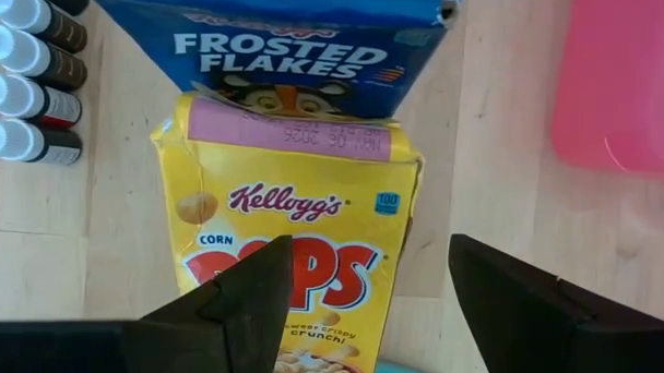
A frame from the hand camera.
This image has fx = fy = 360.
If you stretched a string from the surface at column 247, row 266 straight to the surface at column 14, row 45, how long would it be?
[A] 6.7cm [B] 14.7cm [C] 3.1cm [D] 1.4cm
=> B
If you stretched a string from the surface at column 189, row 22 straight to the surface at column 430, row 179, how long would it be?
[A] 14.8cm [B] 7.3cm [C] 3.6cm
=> A
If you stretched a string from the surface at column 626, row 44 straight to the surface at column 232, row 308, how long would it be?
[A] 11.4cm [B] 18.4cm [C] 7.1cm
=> B
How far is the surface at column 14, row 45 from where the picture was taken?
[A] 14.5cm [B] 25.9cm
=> A
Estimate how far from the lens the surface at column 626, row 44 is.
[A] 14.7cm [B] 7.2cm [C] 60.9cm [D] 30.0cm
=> A
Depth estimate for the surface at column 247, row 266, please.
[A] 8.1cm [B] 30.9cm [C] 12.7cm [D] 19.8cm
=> A
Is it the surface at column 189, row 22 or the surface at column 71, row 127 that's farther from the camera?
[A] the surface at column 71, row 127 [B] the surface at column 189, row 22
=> A
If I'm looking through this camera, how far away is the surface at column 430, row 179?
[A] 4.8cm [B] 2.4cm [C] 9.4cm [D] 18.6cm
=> D
